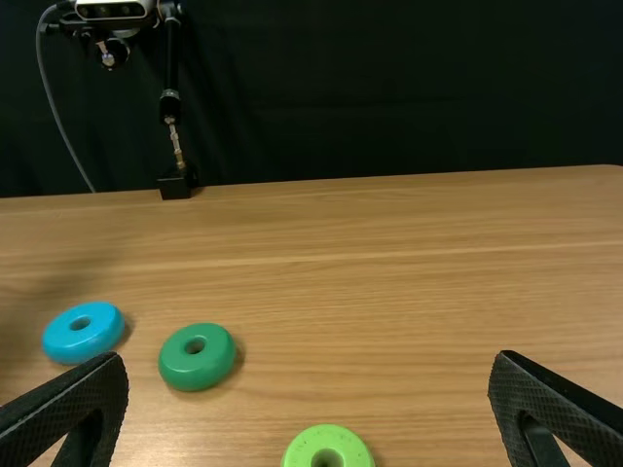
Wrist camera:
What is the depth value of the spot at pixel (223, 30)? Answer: 24.6 inches.
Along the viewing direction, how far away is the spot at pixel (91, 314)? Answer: 13.0 inches.
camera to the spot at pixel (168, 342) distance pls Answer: 11.7 inches.
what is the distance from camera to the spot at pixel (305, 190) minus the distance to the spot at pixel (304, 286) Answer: 8.2 inches.
